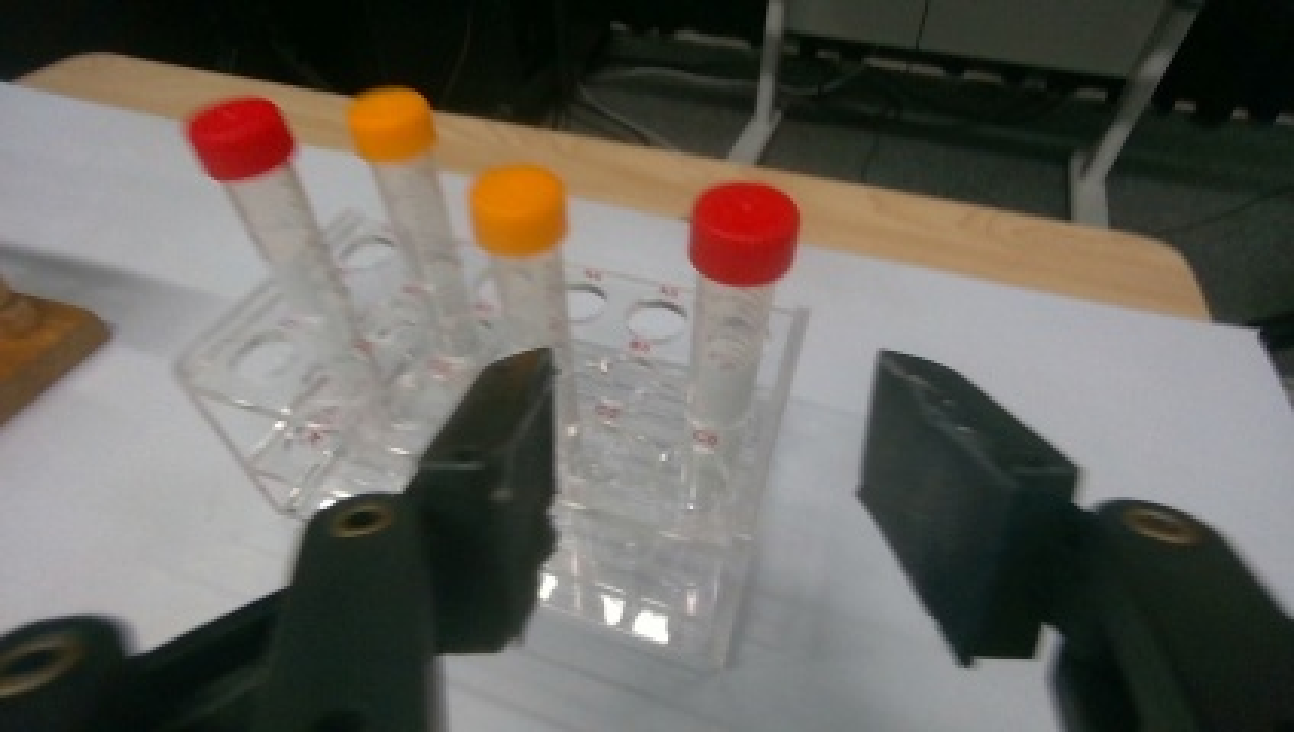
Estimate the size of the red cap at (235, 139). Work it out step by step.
Real size ≈ 1.9 cm
Edge pixels: (200, 151), (284, 123)
Size in the image = √((284 - 200)² + (151 - 123)²) = 89 px
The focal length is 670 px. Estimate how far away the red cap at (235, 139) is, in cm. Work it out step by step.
Distance = focal length × real size / size in the image = 670 × 1.9 / 89 = 14.3 cm
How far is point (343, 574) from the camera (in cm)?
6.0
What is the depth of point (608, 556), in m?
0.211
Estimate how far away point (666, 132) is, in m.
1.672
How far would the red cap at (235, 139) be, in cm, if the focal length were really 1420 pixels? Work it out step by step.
Distance = focal length × real size / size in the image = 1420 × 1.9 / 89 = 30.3 cm
